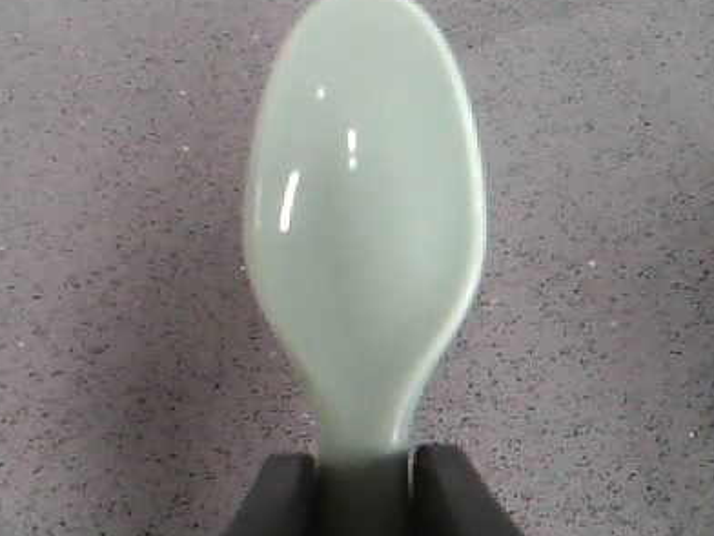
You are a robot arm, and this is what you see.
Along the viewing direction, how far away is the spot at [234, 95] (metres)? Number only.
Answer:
0.488
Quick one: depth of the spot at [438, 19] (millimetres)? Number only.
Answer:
514
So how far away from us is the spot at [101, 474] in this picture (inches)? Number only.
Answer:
15.4
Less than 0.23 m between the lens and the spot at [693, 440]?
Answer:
No.
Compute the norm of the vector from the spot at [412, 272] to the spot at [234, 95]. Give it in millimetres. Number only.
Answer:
379
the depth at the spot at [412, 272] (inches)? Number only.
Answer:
5.0
